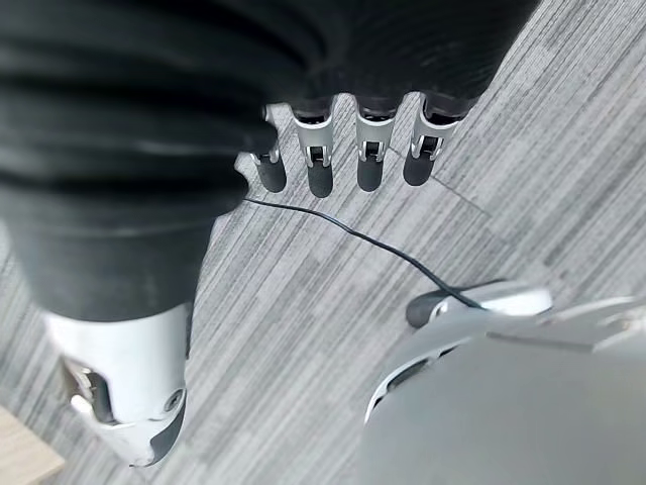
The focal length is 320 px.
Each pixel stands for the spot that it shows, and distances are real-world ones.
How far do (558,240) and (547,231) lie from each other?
0.023 meters

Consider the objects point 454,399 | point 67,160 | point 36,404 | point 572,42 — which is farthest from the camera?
point 36,404

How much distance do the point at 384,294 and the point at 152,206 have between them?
54.8 cm

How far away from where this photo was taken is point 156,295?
0.065m

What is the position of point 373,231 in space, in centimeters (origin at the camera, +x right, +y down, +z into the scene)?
(11.8, -4.7, 56.9)

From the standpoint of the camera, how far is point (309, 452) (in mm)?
623

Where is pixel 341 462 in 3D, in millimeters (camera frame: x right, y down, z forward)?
(64, 391, 612)

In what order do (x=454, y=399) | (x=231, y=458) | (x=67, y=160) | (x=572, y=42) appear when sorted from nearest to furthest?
(x=67, y=160) < (x=454, y=399) < (x=572, y=42) < (x=231, y=458)

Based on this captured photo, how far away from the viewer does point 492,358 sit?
0.586ft

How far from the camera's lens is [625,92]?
1.581 feet

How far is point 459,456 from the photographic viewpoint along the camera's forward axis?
5.05 inches

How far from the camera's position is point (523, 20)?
66 millimetres

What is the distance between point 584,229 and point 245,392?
66.2 centimetres

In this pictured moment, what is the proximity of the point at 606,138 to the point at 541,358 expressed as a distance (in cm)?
53.8

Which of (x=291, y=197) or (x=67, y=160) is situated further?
(x=291, y=197)

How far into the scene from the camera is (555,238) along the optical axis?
1.682ft

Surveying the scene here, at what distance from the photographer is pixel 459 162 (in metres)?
0.529

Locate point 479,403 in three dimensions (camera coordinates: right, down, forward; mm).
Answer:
(80, 68, 150)

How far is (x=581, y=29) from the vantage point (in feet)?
1.574

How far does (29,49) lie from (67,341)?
0.052 metres

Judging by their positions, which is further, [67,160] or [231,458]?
[231,458]

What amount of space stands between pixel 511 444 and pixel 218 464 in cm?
70.6

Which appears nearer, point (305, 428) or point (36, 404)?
point (305, 428)
